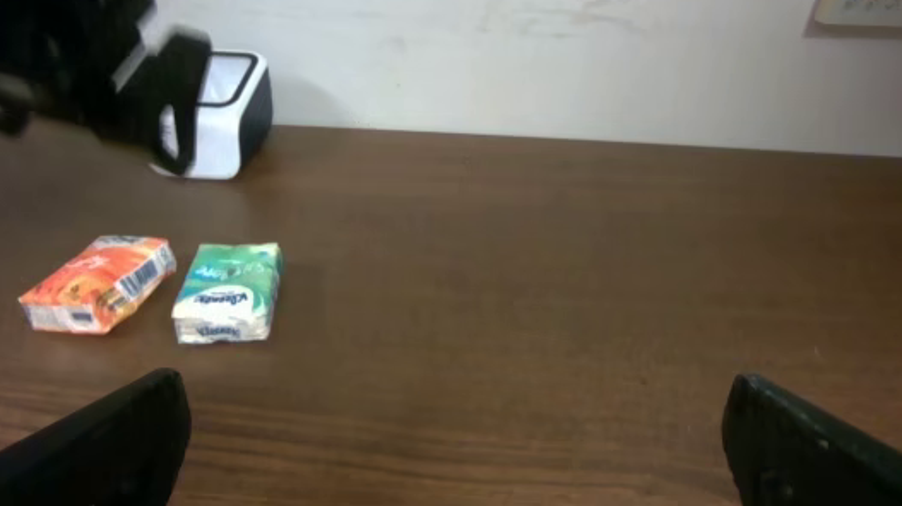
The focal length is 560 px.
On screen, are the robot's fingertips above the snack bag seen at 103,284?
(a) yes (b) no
(b) no
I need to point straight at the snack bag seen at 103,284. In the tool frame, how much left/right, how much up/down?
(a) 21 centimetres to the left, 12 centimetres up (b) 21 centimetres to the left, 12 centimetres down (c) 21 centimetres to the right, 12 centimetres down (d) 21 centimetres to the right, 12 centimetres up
(b) 21 centimetres to the left, 12 centimetres down
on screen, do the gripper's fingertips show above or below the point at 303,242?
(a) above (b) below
(b) below
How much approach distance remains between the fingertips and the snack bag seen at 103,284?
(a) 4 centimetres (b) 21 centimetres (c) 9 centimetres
(b) 21 centimetres
